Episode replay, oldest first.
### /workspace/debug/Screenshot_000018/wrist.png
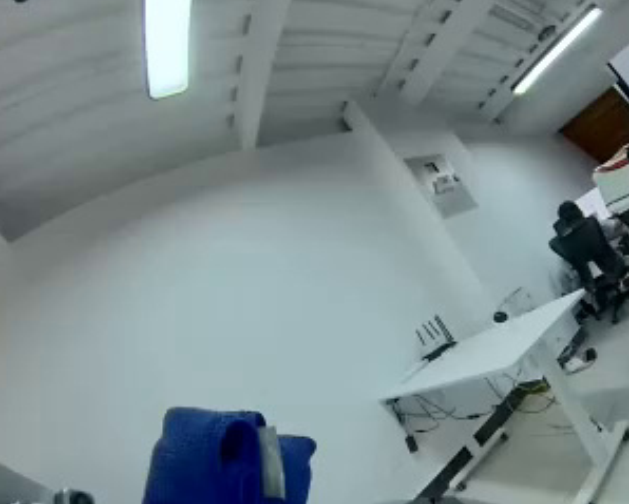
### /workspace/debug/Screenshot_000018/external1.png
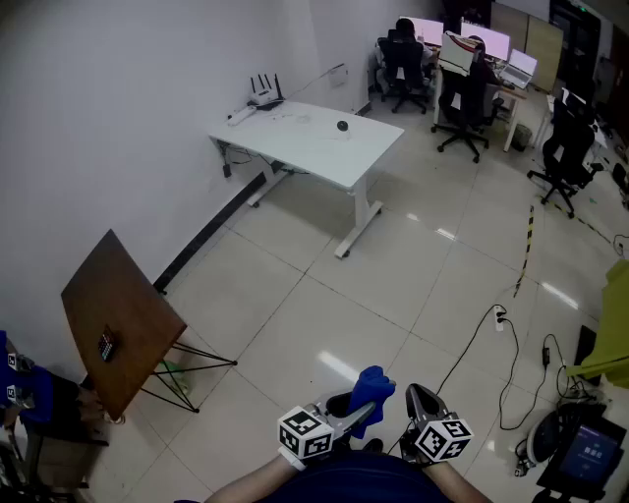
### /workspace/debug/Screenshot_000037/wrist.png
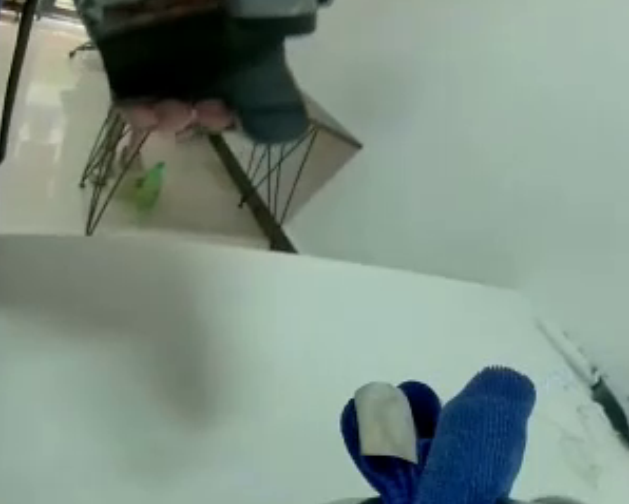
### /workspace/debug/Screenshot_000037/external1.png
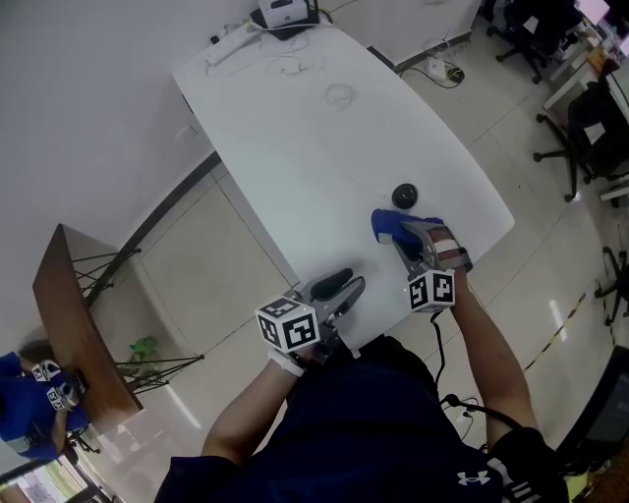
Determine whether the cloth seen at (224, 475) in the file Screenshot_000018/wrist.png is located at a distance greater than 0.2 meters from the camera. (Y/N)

N

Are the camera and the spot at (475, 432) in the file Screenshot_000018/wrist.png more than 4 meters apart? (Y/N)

N

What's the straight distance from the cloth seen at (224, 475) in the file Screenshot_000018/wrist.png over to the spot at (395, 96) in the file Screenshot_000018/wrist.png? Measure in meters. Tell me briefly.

Roughly 3.32 meters in a straight line.

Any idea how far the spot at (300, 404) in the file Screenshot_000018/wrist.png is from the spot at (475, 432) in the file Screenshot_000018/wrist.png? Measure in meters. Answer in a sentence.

That's roughly 1.18 meters.

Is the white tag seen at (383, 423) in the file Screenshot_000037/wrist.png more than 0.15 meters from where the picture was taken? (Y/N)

N

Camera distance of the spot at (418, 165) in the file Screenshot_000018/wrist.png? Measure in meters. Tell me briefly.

2.53 meters from the camera.

